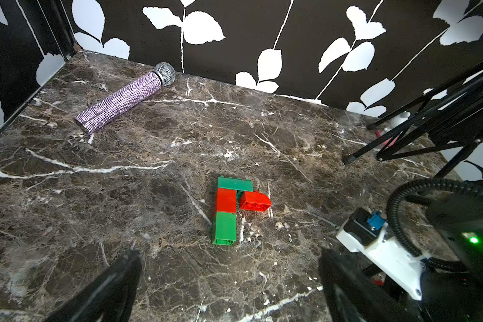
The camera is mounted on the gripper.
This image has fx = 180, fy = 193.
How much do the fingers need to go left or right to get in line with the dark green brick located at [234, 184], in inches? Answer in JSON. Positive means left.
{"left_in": -0.5}
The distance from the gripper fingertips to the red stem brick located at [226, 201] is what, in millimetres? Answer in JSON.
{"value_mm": 205}
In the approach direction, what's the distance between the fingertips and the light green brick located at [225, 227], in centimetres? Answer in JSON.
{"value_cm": 13.6}
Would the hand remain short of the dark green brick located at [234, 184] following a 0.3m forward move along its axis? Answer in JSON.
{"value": false}
